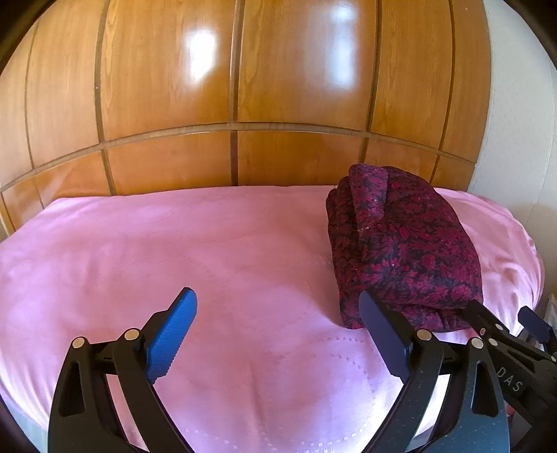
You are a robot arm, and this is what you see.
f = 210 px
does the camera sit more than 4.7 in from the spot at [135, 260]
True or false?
true
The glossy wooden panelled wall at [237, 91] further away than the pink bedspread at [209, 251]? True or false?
true
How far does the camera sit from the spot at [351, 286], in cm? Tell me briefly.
The depth of the spot at [351, 286] is 19.8 cm.
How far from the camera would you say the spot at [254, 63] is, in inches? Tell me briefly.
The range from the camera to the spot at [254, 63] is 15.3 in.
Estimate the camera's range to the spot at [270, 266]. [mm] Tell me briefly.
The spot at [270, 266] is at a depth of 302 mm.
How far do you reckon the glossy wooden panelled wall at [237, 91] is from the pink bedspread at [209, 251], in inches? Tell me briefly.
Straight-line distance, the glossy wooden panelled wall at [237, 91] to the pink bedspread at [209, 251]: 14.9 in.
